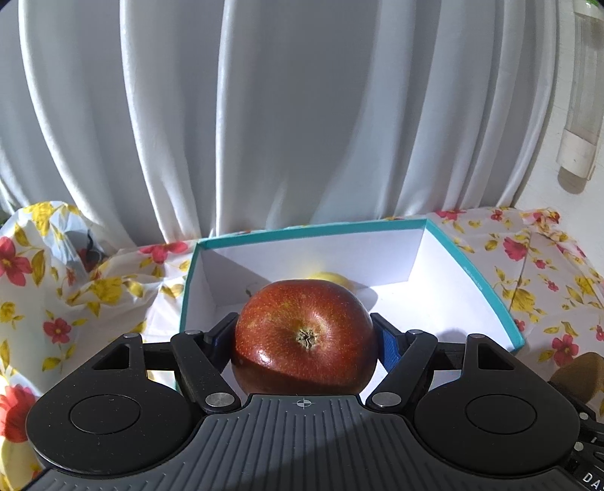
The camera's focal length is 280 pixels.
Q1. Compared with the spot at pixel [329, 116], is the spot at pixel [204, 98] closer to the camera?
A1. yes

Q2. Camera-to-spot at pixel [294, 345] range? Use centimeters. Digits only.
A2. 10.2

Q3. Work out how far the spot at pixel [222, 264] is from the camera's viewpoint. Use centimeters. Digits only.
A3. 32.4

Q4. Is the spot at pixel [441, 171] set back farther from the camera than the spot at pixel [472, 102]?
A4. yes

Q5. distance camera the spot at pixel [317, 38]
Use centimeters. Digits only.
A5. 31.6

Q6. From the spot at pixel [204, 98], how far is the spot at pixel [329, 116]? Use centimeters. Digits only.
A6. 19.1

